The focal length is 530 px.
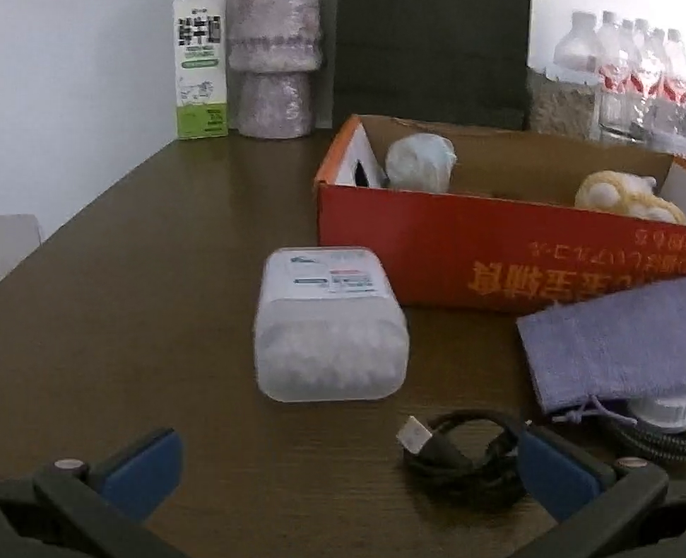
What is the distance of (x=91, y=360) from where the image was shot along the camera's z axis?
262 mm

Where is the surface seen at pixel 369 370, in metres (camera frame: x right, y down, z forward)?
(0.011, 0.039, 0.227)

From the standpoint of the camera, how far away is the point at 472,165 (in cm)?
48.7

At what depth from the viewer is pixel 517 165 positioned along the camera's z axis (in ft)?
1.581

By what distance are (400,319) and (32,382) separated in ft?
0.633

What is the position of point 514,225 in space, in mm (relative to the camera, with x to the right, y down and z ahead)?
(93, -30, 276)

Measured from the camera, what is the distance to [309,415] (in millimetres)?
231

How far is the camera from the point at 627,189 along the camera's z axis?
373 millimetres

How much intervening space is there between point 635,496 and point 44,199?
3.388 ft

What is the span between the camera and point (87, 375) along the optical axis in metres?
0.250

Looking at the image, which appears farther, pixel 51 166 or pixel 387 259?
pixel 51 166

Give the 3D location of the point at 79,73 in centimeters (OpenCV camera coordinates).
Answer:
(-45.0, -35.4, 77.5)

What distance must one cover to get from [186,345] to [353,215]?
0.115m

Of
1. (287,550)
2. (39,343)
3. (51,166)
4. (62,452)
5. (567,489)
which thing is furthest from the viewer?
(51,166)

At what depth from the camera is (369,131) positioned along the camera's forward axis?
19.18 inches

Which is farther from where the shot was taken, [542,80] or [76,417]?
[542,80]

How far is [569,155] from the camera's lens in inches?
18.56

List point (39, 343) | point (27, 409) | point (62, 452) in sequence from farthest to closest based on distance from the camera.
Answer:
point (39, 343)
point (27, 409)
point (62, 452)

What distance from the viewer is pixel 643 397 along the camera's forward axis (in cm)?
20.3

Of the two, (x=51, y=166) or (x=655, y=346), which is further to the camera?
(x=51, y=166)

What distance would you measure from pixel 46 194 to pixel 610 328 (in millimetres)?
957

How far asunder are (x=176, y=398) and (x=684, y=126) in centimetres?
85.4

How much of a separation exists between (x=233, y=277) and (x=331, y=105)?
475mm
